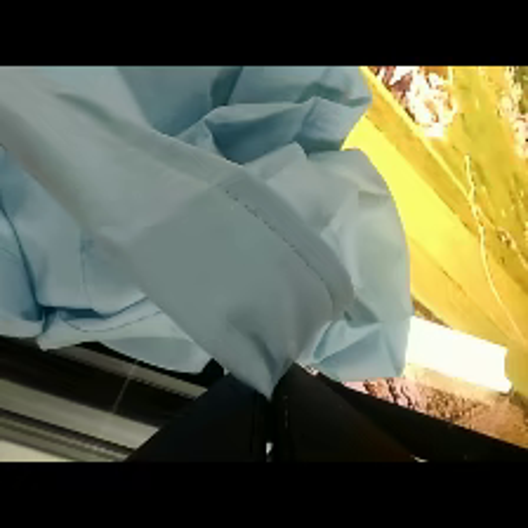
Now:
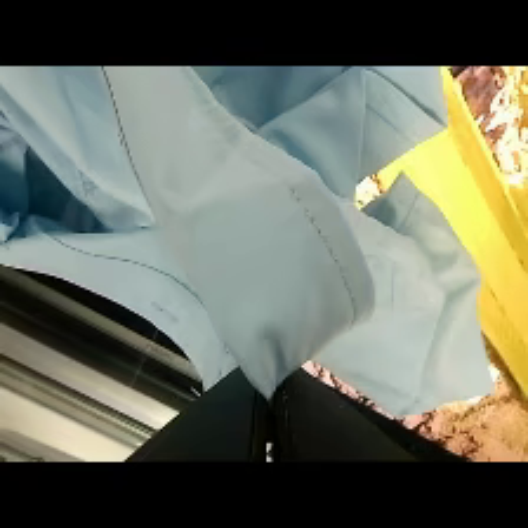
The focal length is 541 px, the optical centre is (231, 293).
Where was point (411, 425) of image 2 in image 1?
[385, 393]
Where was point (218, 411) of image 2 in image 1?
on the gripper
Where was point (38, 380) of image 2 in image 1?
out of view
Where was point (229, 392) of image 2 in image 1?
on the gripper
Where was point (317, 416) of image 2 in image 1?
on the gripper
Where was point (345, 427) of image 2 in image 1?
on the gripper
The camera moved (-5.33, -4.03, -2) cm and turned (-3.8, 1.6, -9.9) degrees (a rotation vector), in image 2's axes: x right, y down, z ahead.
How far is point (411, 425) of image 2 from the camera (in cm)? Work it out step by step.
Match in image 1: (385, 393)
Lens distortion: small
Without the rotation = (385, 393) rotated by (3.8, -1.6, 9.9) degrees = (351, 379)
Parallax in x = 351 - 411 = -60 px
Pixels from centre = 351 - 231 = 120 px
Depth = (focal length * move right - pixels from centre * move ahead) / parallax = (541 * (-5.33) - 120 * (-2)) / (-60) = (-2883.53 - (-240)) / (-60) = -2643.53 / (-60) = 44.1 cm
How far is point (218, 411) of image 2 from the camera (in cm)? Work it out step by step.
Match in image 1: it moves with the camera, so can't triangulate
Depth by eye ~ 12.7 cm
